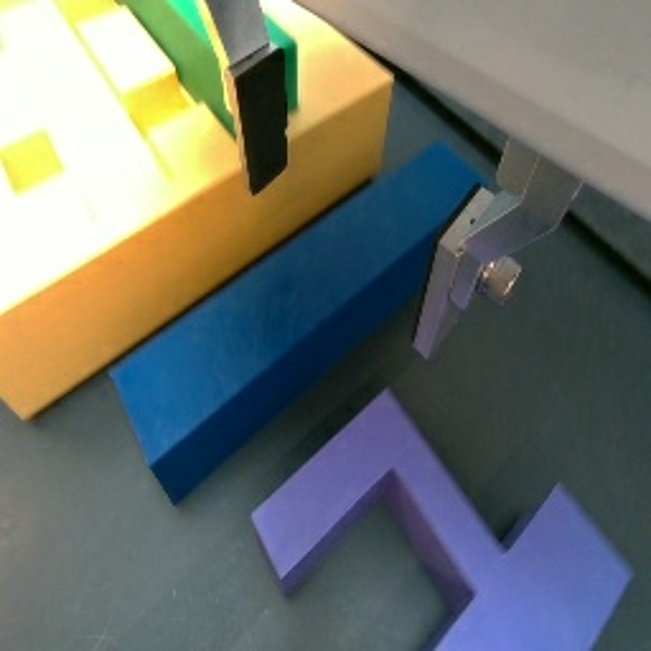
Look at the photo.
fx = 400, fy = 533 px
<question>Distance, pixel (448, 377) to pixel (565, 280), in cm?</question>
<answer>9.8 centimeters or so.</answer>
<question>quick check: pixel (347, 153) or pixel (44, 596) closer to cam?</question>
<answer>Pixel (44, 596) is the nearer one.</answer>
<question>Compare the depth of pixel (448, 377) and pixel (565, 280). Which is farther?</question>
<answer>Pixel (565, 280) is the more distant one.</answer>
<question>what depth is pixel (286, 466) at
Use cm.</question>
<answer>That's 18.1 centimeters.</answer>
